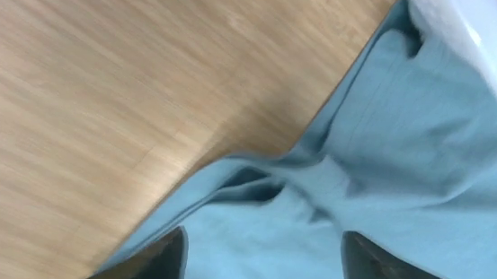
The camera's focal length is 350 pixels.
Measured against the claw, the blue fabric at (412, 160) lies right.
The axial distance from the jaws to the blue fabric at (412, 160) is 9.0 cm.
